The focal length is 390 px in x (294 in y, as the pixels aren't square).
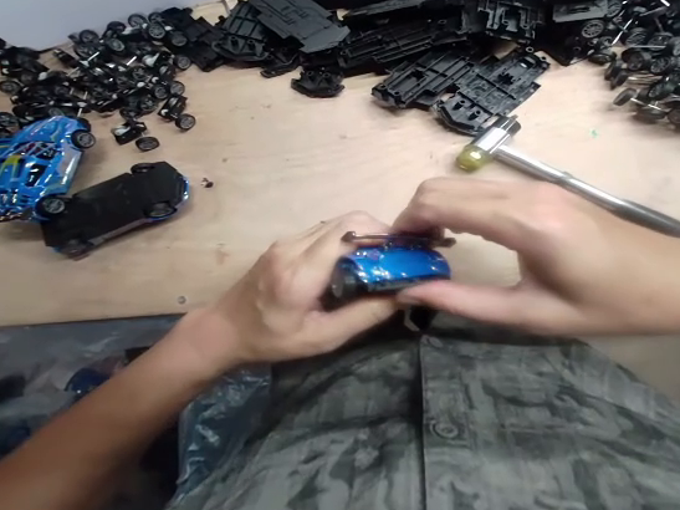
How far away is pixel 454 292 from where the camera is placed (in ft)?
0.605

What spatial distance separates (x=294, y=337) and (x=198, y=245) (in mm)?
173

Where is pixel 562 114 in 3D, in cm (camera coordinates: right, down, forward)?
(19.7, -16.2, 30.4)

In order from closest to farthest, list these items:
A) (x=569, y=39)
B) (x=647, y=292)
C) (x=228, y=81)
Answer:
1. (x=647, y=292)
2. (x=569, y=39)
3. (x=228, y=81)

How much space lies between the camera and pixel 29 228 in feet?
1.257

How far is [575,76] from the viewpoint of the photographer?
302 millimetres

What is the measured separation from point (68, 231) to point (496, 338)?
378 mm

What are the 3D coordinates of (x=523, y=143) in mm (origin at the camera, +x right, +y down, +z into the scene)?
(160, -126, 308)

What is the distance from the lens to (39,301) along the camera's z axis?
371 millimetres

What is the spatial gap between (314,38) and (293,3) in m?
0.065

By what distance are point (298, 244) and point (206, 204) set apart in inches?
6.94

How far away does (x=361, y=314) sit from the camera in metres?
0.218

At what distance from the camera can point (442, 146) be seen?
1.038 ft

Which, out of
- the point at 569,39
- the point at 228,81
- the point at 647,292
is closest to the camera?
the point at 647,292

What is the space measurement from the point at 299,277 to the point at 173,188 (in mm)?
188

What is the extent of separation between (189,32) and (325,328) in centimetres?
43.0

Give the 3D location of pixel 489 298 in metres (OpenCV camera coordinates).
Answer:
(0.064, 0.023, 0.175)

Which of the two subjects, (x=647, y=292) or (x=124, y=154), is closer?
(x=647, y=292)

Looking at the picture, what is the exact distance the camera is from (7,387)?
1230mm

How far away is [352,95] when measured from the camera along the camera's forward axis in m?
0.334

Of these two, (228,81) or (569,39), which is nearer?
(569,39)

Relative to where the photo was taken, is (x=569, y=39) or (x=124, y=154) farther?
(x=124, y=154)

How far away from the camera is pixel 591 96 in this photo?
299 mm
